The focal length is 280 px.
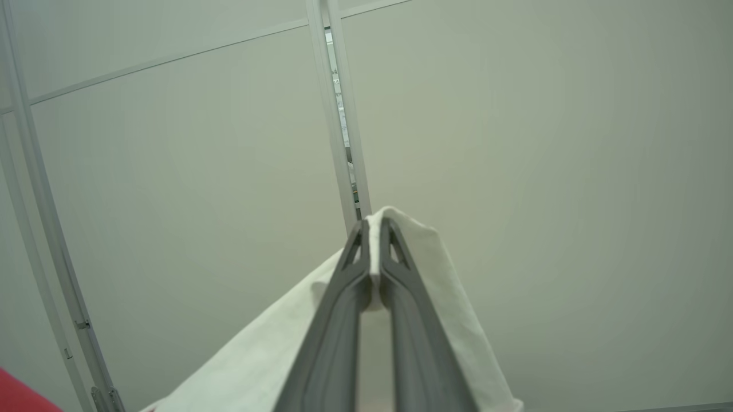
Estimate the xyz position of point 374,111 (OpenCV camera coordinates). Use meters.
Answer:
(0.025, -0.247, 0.738)

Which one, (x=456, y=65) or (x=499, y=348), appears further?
(x=499, y=348)

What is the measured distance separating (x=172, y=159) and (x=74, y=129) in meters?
0.340

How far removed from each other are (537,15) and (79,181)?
1373 millimetres

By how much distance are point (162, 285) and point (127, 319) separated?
20.2cm

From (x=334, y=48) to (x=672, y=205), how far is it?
925 mm

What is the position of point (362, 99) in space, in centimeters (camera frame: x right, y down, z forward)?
(-0.5, -27.9, 73.7)

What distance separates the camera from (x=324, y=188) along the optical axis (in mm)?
779

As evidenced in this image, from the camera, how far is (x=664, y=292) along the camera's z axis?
2.236 feet

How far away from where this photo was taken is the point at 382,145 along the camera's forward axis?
2.459 feet

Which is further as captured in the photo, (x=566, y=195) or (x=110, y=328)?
(x=110, y=328)

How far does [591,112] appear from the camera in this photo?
25.80 inches

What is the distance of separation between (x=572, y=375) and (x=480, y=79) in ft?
2.733

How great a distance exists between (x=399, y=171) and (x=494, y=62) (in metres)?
0.348

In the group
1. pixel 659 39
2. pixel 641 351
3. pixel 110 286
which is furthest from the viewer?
pixel 110 286

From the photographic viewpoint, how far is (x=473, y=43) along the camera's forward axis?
67.4cm

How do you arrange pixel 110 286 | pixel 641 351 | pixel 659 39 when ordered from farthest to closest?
pixel 110 286, pixel 641 351, pixel 659 39

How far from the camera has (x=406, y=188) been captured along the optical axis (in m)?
0.758

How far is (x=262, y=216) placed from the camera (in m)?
0.816

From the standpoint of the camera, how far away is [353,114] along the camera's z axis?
0.745m

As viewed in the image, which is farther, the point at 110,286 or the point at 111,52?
the point at 110,286

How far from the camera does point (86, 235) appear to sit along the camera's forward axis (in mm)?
897

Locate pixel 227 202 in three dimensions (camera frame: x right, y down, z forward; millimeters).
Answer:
(-401, -8, 820)
